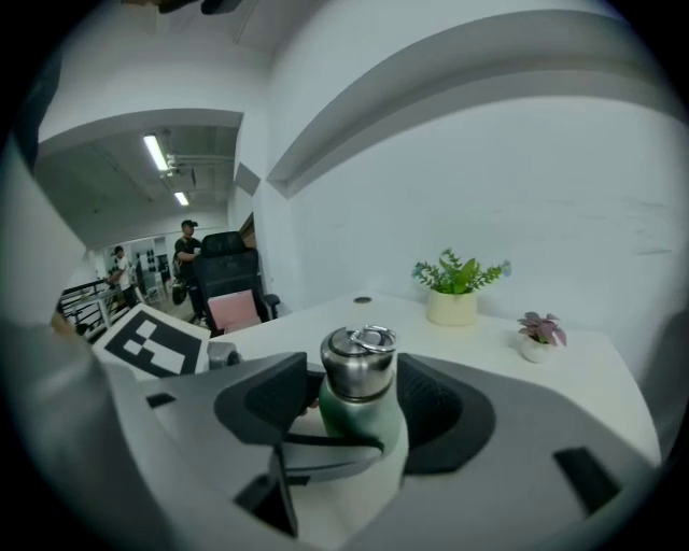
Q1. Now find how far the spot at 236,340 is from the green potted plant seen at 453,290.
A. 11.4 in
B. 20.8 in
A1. B.

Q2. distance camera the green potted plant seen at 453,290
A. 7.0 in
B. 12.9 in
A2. B.

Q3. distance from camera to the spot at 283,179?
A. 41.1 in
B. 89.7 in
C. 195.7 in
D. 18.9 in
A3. A.

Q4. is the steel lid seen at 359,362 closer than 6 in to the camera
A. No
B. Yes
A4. B.

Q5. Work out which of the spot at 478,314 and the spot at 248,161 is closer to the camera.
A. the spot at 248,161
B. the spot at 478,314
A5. B.

